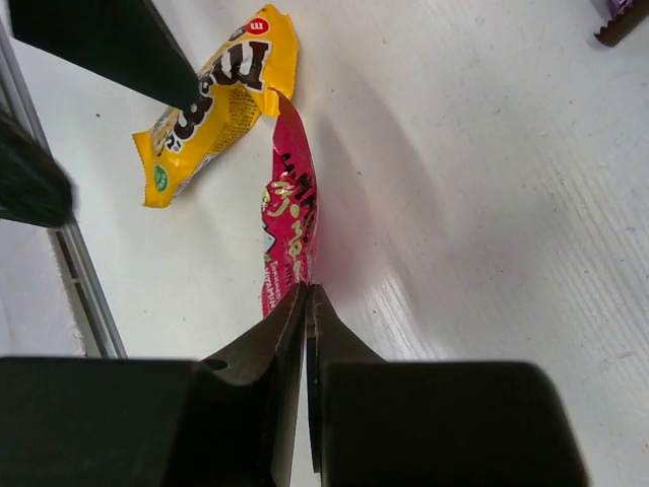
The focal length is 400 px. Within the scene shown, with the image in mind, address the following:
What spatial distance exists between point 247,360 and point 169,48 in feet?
0.434

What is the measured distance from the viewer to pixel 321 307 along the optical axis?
116 millimetres

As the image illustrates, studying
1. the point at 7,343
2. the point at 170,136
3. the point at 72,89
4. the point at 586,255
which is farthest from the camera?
the point at 7,343

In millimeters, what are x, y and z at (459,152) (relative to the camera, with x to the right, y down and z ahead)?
(62, -42, 183)

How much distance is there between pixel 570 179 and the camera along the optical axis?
0.164 metres

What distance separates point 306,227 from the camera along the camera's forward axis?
169 mm

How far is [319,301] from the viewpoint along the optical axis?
4.84 inches

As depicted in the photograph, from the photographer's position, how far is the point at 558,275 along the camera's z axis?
0.548ft

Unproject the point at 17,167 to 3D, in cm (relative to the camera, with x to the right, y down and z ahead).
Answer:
(-6.8, -1.7, 8.8)

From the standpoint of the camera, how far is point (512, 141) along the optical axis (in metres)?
0.173

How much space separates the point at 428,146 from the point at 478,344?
96 millimetres

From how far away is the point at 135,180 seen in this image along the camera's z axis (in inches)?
11.08

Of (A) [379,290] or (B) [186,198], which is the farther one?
(B) [186,198]

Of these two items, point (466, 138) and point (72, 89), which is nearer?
point (466, 138)

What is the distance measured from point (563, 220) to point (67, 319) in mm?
357

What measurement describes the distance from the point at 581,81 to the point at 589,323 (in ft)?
0.324

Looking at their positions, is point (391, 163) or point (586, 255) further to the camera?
point (391, 163)

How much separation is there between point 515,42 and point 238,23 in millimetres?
154

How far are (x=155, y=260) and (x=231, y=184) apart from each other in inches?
3.30

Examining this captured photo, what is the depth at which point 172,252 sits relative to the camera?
26.9 centimetres

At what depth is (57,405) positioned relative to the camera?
31 mm

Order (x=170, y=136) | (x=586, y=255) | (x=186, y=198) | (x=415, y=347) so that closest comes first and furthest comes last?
(x=586, y=255)
(x=415, y=347)
(x=170, y=136)
(x=186, y=198)

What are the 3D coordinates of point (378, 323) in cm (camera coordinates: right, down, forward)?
(2.8, 4.1, 20.5)
